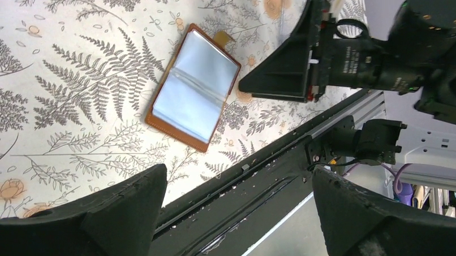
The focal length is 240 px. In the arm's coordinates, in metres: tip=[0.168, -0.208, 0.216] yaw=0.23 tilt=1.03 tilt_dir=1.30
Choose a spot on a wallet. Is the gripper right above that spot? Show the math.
Wallet: pixel (184, 114)
Spot straight below the gripper: (138, 149)
Offset right in the image ≈ 0.057 m
Offset up in the image ≈ 0.047 m
Image right, in the arm's axes = (cos(yaw), sin(yaw)) = (cos(0.23), sin(0.23)) = (0.974, 0.228)
Image up, in the arm's axes = (-sin(yaw), cos(yaw)) = (-0.228, 0.974)
Move = offset right × image right + offset up × image up = 0.057 × (0.974, 0.228) + 0.047 × (-0.228, 0.974) = (0.045, 0.059) m
Goal = tip + move = (0.168, -0.208) + (0.045, 0.059) = (0.213, -0.149) m
Distance to move = √(0.045² + 0.059²) = 0.074 m
Lined up (within 0.02 m)? 0.074 ≥ 0.02, so no
